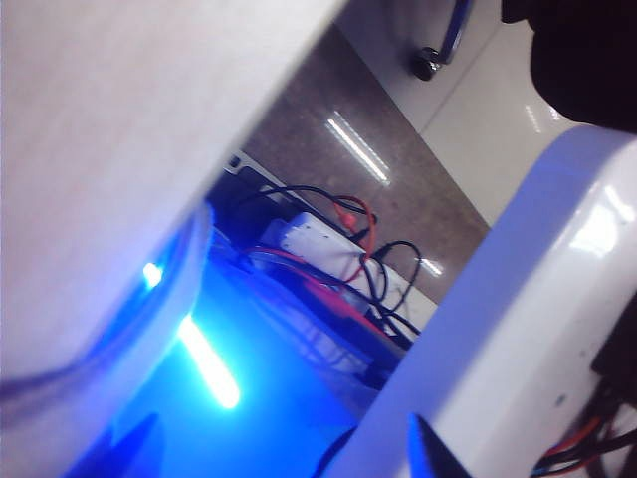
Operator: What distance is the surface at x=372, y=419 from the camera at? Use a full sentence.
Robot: The surface at x=372, y=419 sits 16.3 centimeters from the camera.
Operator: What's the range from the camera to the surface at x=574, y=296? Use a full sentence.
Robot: From where the picture was taken, the surface at x=574, y=296 is about 14.5 centimeters away.
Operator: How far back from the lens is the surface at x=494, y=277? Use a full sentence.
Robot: From the lens, the surface at x=494, y=277 is about 15.3 centimeters away.
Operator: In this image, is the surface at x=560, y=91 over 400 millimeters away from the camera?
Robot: Yes.
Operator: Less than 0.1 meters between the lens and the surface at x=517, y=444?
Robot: No.
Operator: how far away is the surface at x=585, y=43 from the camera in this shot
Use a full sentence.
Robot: The surface at x=585, y=43 has a depth from the camera of 55.6 centimeters.
